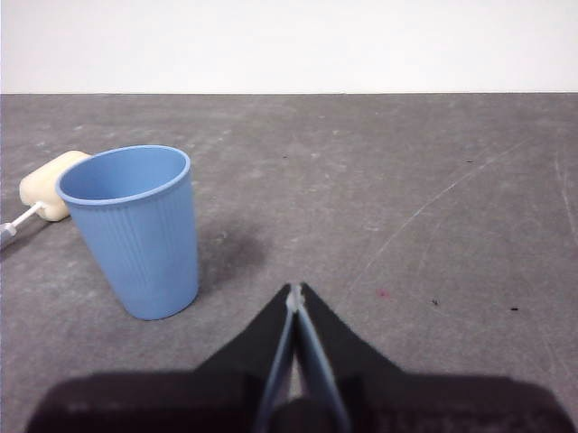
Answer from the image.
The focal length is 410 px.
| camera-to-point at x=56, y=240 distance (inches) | 15.4 |
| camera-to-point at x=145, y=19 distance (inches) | 28.3 |
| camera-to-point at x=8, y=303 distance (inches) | 12.6 |
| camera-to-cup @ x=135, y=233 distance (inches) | 9.6 |
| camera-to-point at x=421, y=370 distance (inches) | 9.7 |
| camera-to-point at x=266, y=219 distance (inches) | 15.7 |
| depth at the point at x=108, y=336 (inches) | 11.2 |
